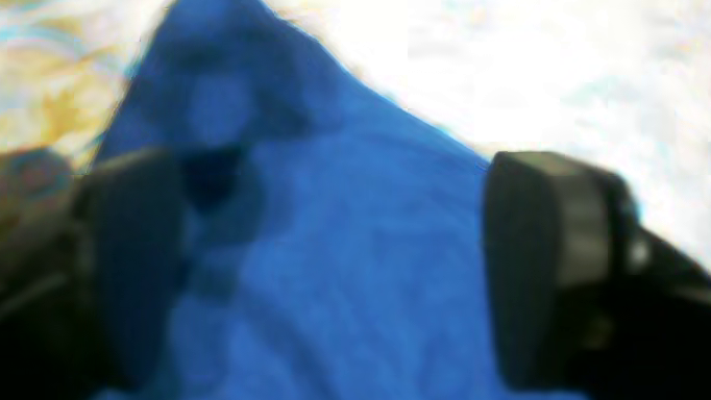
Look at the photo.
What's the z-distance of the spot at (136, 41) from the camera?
about 0.189 m
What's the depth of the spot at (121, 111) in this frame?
about 0.186 m
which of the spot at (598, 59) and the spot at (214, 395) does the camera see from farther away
the spot at (598, 59)
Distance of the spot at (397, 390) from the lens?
about 0.240 m
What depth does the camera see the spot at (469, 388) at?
about 0.259 m
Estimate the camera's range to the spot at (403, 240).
about 0.241 m
